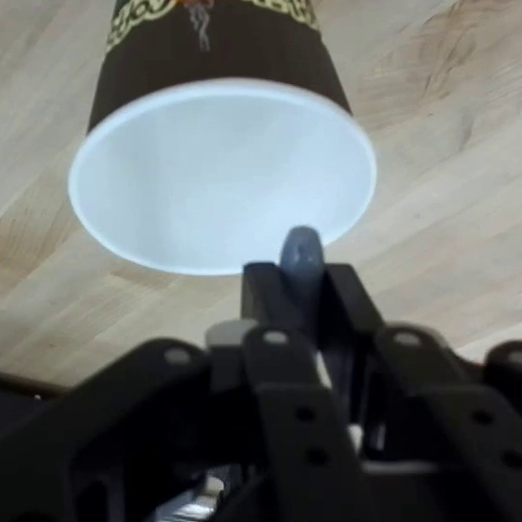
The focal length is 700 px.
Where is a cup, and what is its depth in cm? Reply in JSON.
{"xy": [190, 167], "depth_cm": 24.2}
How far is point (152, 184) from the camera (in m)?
0.232
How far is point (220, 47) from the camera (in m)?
0.179
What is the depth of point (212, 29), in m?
0.185
